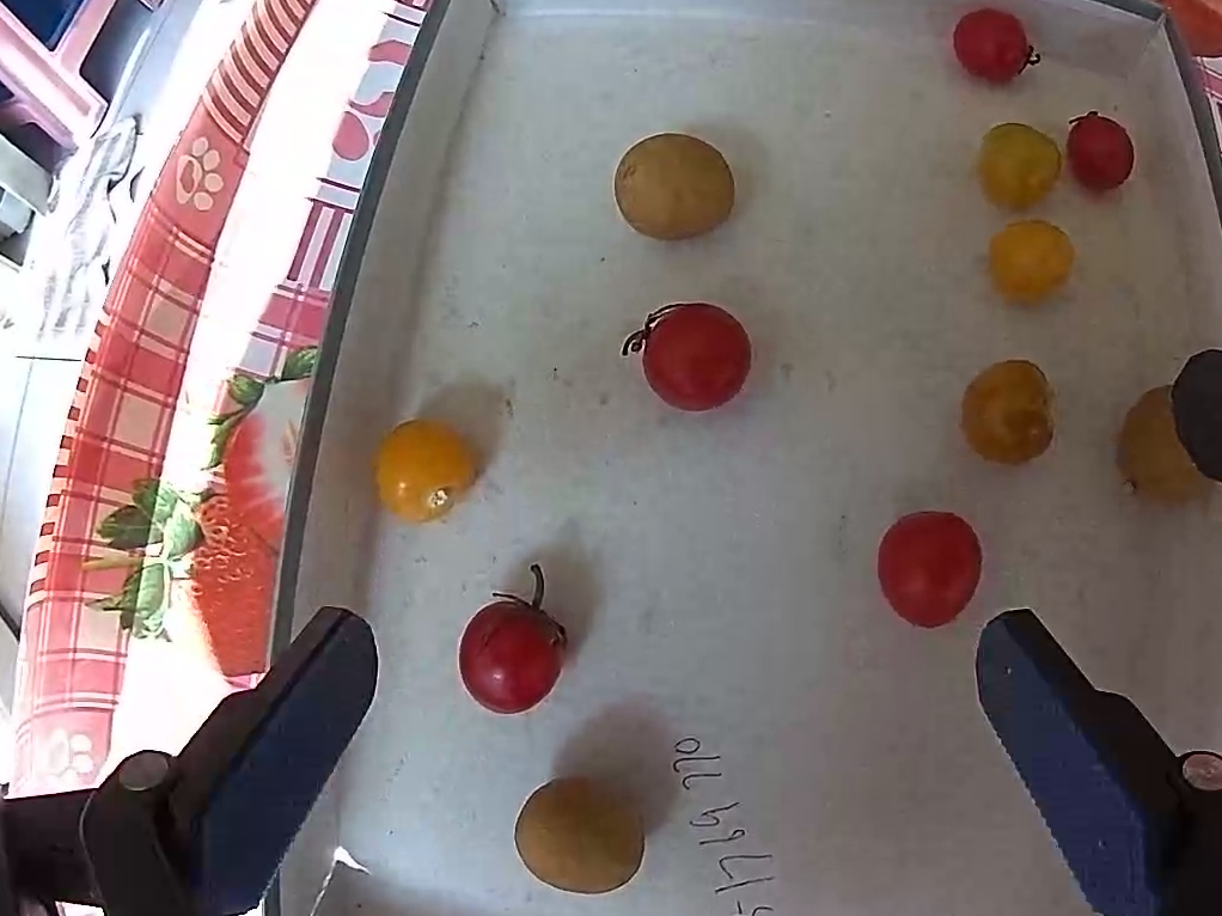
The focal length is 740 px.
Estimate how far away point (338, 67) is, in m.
0.187
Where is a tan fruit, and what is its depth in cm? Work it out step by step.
Pixel: (671, 182)
Endpoints: (615, 186), (734, 186)
Size in pixels = 734 - 615 = 119 px
Real size ≈ 2.8 cm
Distance = focal length * real size / size in pixels = 740 * 2.8 / 119 = 17.4 cm
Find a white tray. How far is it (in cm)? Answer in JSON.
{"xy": [744, 673], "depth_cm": 15.3}
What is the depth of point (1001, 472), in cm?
16.1
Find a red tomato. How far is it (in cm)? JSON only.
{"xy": [930, 555], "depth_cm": 13.9}
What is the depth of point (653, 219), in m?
0.163
